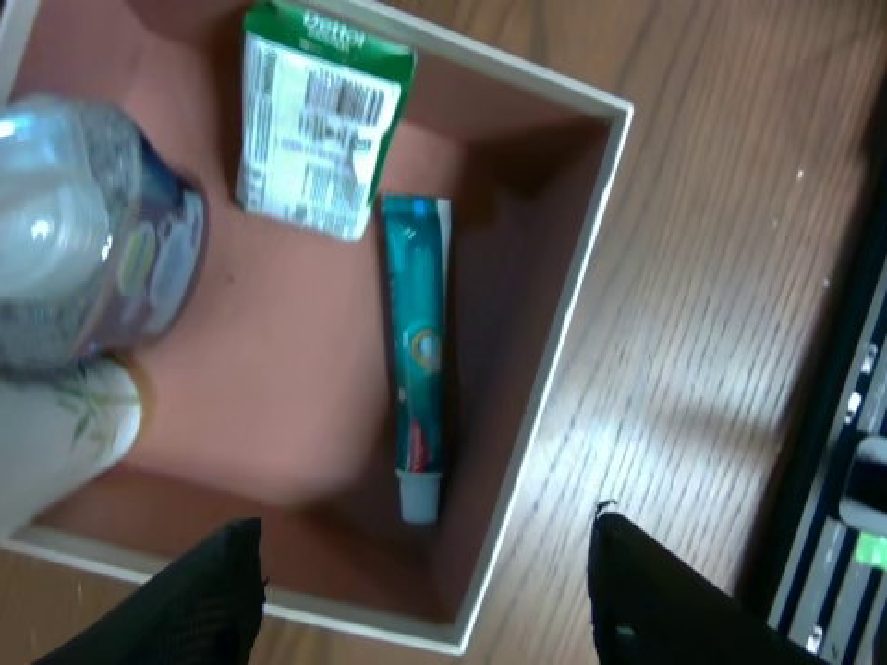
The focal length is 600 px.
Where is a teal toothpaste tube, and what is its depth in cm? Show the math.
Position in the image: (414, 215)
Edges: (415, 196), (415, 523)
Apparent size = 523 - 196 = 327 px
Actual size ~ 14.6 cm
Distance = focal length * actual size / apparent size = 600 * 14.6 / 327 = 26.8 cm
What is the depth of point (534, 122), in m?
0.229
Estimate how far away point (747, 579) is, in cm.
31.0
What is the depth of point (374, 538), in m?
0.279
